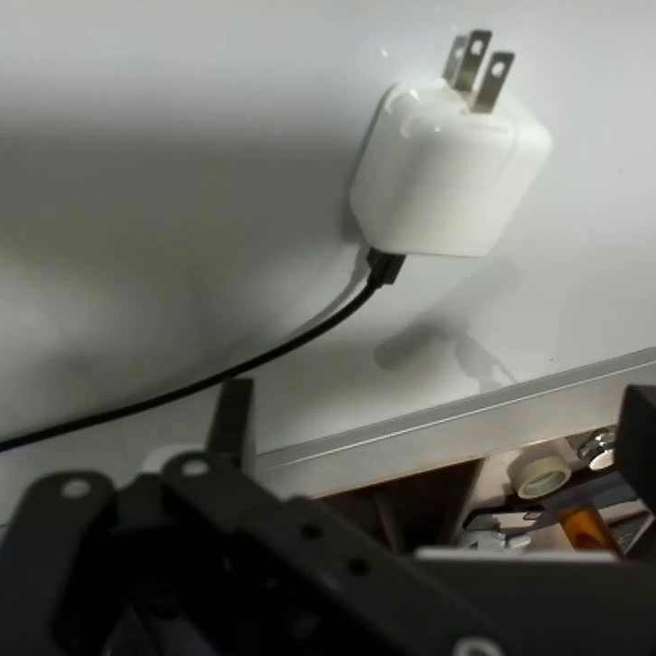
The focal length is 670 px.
**Find the true width of the white charger. Answer in cm. Use a full sentence.**
A gripper closing on the white charger needs an opening of about 4.8 cm.

**What's the depth to the white charger, in cm? Use a full sentence.**
The white charger is at a depth of 17.9 cm.

